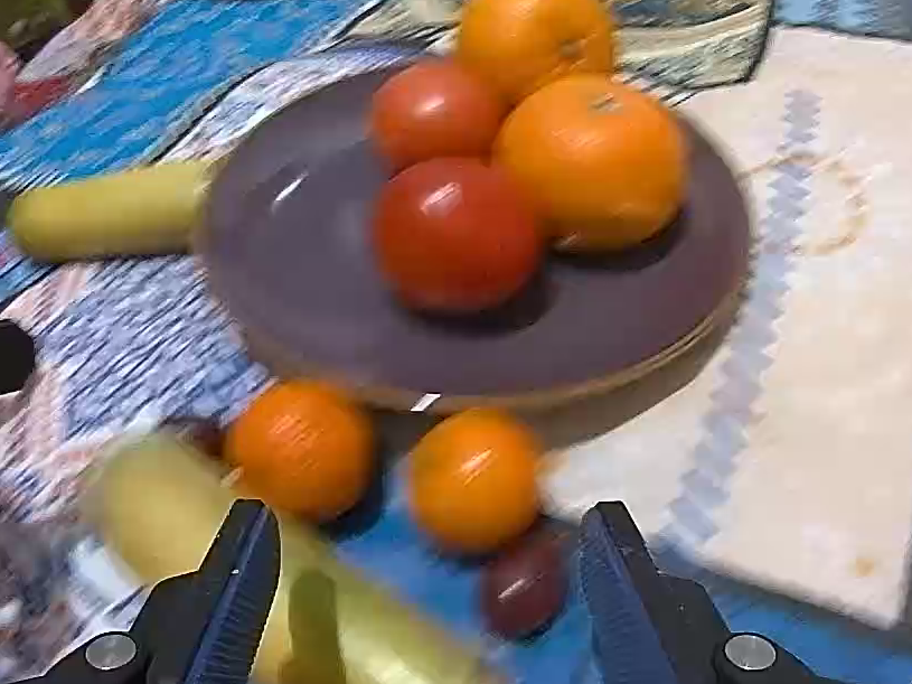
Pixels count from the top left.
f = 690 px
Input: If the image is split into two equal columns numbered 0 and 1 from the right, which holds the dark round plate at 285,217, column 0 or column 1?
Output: column 1
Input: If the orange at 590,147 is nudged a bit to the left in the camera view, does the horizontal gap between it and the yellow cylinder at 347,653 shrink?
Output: yes
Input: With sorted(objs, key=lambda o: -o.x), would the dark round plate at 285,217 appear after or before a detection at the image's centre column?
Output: after
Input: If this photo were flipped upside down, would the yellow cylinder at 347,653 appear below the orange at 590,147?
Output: no
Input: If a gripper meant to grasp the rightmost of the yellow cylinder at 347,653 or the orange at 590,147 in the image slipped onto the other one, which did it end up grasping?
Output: the yellow cylinder
